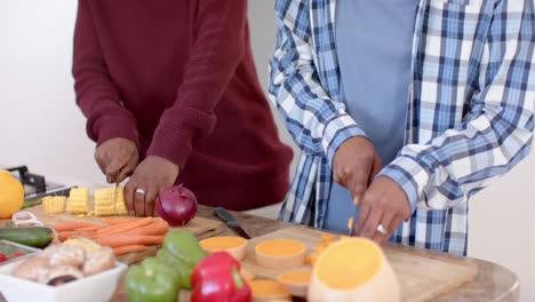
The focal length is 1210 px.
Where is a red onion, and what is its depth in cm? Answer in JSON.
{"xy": [176, 205], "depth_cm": 248.2}
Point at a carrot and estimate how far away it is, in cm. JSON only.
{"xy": [129, 240], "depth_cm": 234.2}
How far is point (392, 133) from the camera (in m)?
2.50
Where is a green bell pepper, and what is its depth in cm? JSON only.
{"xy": [184, 247], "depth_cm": 209.0}
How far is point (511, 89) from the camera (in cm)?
231.6
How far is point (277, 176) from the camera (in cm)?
310.2
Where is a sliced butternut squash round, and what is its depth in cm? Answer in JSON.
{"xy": [280, 254], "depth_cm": 220.3}
